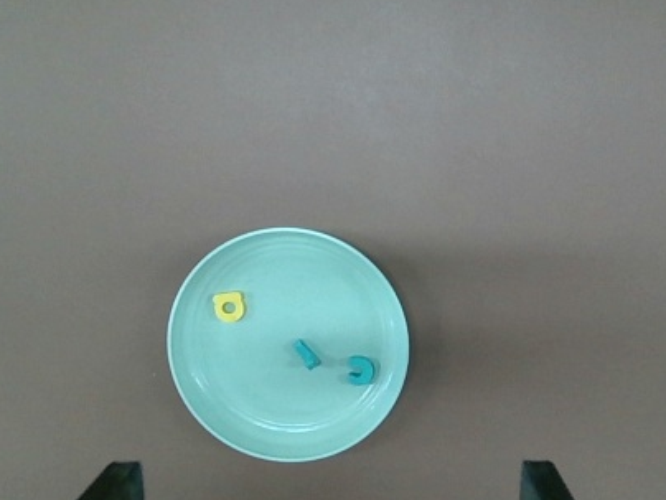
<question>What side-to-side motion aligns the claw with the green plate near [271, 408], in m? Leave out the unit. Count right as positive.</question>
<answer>-0.079</answer>
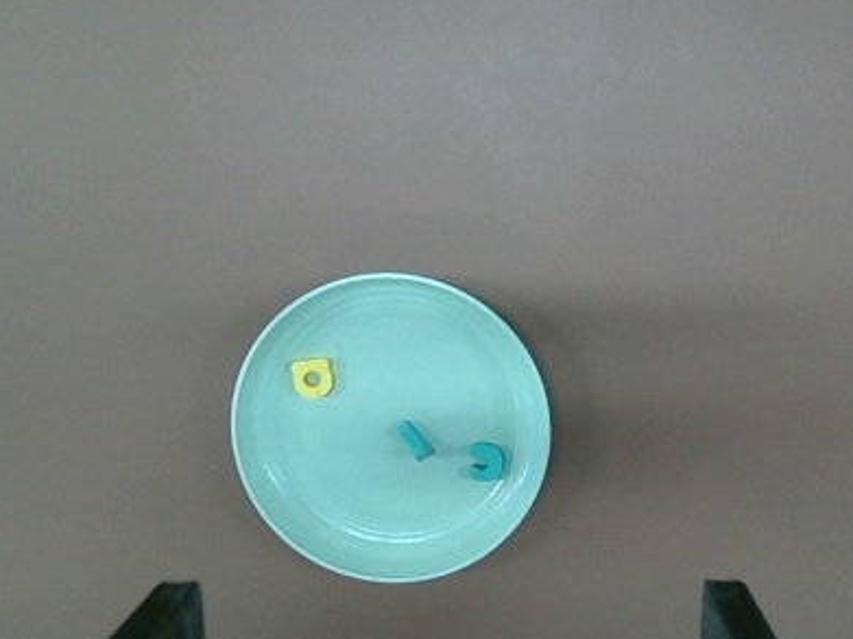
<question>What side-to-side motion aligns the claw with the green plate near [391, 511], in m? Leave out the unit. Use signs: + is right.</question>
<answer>-0.066</answer>
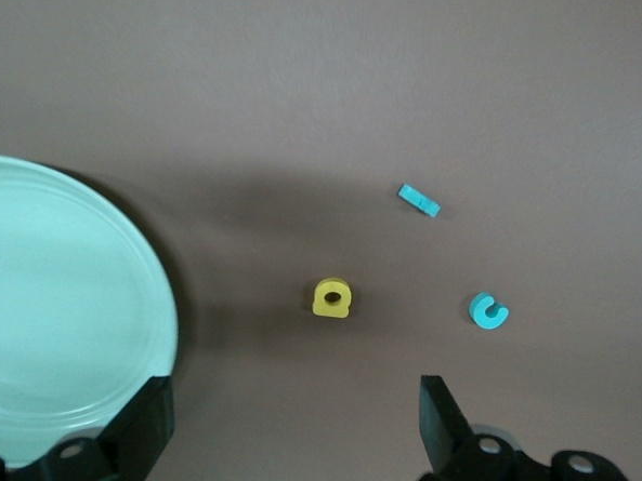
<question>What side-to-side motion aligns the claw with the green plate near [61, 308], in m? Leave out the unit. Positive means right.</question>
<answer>-0.158</answer>
